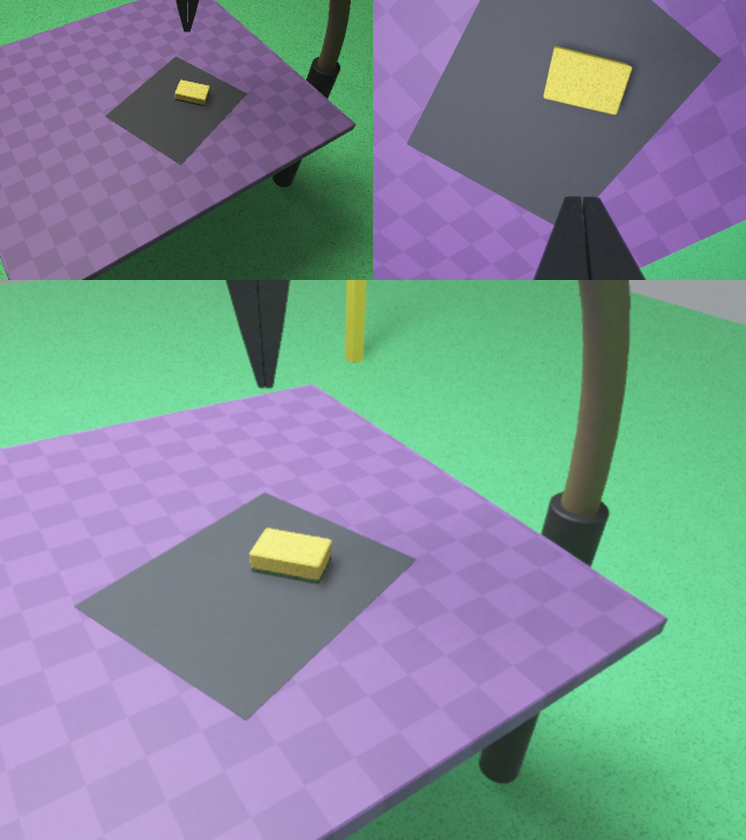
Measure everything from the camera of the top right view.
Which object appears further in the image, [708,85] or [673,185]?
[673,185]

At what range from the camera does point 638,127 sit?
1.246ft

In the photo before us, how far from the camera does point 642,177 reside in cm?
41.4

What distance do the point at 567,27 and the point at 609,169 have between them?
203 millimetres

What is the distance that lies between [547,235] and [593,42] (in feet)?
1.016

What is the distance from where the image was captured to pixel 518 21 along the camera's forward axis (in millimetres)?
327

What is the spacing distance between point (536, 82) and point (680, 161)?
0.234 m

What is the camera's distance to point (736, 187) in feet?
1.378

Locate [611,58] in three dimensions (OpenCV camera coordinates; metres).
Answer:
(0.064, -0.101, 0.343)

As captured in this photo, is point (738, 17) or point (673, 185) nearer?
point (738, 17)

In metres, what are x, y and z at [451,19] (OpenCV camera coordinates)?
(-0.128, -0.142, 0.328)

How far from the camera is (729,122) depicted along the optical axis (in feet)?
1.238

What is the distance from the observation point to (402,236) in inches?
18.28

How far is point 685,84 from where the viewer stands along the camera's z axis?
1.166 ft

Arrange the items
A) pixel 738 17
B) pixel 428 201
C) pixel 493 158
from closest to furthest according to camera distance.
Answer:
pixel 738 17 < pixel 493 158 < pixel 428 201

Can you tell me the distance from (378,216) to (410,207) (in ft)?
0.196

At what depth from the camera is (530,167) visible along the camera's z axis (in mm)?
407

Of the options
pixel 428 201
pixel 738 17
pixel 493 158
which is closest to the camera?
pixel 738 17

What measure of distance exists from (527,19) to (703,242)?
4.554ft

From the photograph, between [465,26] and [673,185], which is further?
[673,185]

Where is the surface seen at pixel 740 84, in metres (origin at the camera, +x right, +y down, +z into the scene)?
(0.232, -0.071, 0.356)

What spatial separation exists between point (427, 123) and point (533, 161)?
154 millimetres

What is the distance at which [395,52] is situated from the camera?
344 millimetres
